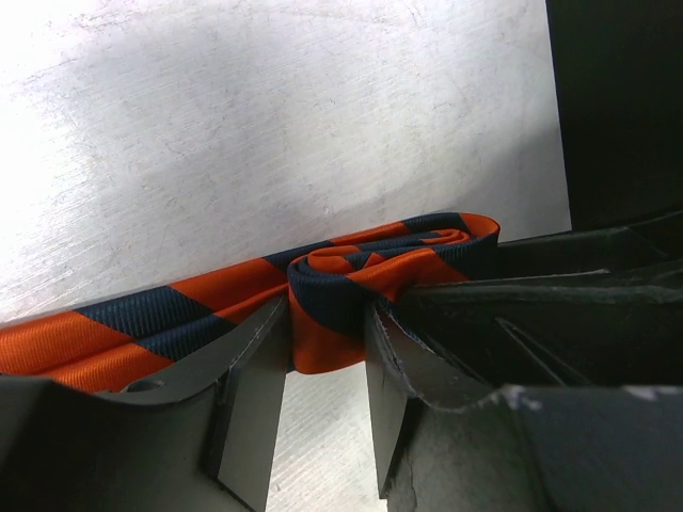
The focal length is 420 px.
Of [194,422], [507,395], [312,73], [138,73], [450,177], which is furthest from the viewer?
[450,177]

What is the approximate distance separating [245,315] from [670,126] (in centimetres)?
17.3

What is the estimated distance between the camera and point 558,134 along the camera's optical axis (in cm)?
19.9

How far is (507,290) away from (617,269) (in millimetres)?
63

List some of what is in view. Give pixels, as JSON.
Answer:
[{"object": "striped tie", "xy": [140, 321]}]

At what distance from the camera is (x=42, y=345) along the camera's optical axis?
11.9 centimetres

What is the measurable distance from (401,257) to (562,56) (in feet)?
0.40

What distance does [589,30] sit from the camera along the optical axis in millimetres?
165

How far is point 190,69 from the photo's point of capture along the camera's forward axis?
0.12m

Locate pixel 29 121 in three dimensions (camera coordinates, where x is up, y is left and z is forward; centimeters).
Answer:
(3.6, 8.1, 10.8)

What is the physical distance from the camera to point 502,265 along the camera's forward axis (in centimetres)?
17.2

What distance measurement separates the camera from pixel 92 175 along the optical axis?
118 millimetres

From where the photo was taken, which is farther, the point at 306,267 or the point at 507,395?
the point at 306,267

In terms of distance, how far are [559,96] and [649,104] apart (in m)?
0.04

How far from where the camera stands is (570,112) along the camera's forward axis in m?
0.19

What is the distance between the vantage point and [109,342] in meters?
0.13

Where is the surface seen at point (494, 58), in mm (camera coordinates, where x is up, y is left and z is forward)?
(83, -64, 170)

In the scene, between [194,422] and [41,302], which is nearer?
[194,422]
